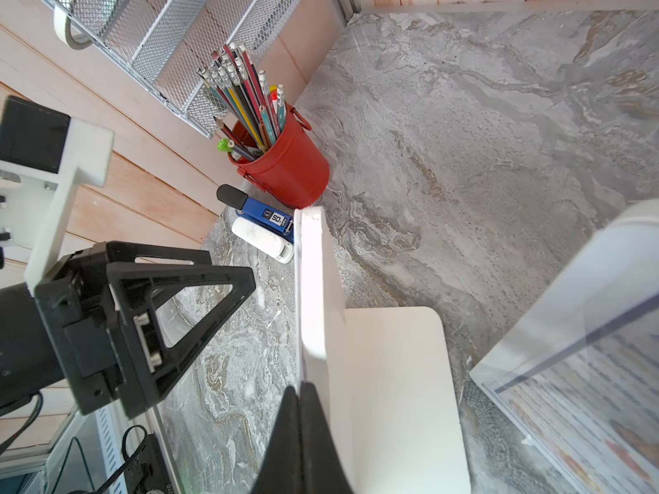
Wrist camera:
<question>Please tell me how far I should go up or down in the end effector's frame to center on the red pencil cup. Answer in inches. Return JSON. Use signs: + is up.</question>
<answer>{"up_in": 0.3}</answer>
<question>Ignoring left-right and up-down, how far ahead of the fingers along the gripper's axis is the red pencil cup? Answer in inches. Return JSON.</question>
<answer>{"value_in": 11.4}</answer>
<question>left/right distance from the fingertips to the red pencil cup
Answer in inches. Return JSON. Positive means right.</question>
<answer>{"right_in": -0.9}</answer>
